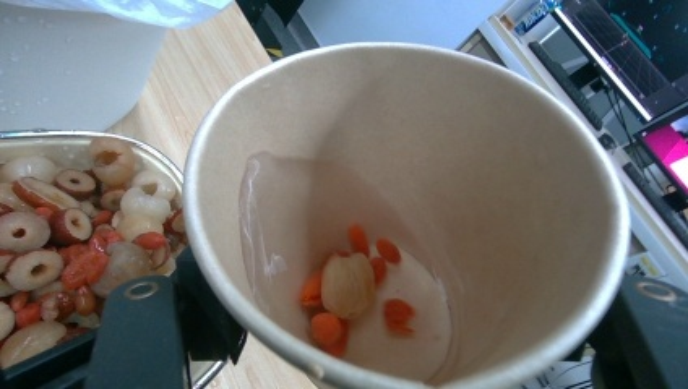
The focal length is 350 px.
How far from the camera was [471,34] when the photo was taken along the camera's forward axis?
4.399ft

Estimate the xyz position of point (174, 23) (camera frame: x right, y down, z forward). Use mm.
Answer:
(-95, -97, 198)

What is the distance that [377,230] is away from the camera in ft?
0.493

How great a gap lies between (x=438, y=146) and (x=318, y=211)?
4.9 cm

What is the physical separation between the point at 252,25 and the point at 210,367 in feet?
5.585

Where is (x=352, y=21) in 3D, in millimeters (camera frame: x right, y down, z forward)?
(45, -792, 1611)

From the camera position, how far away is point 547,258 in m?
0.082

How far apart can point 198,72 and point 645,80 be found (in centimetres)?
180.5

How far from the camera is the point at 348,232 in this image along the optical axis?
147 millimetres

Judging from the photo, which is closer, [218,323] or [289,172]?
[218,323]

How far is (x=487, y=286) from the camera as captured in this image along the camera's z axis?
109mm

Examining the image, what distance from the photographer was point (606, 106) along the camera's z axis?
5.434 ft

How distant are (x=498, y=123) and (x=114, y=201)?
0.575 feet

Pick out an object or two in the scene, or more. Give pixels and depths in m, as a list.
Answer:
- cup [455, 161]: 0.116 m
- bowl [154, 154]: 0.195 m

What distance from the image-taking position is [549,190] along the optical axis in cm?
8.6

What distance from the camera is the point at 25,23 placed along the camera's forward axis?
0.174 metres

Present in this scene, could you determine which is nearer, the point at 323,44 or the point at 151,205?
the point at 151,205

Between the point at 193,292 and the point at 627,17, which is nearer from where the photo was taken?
the point at 193,292
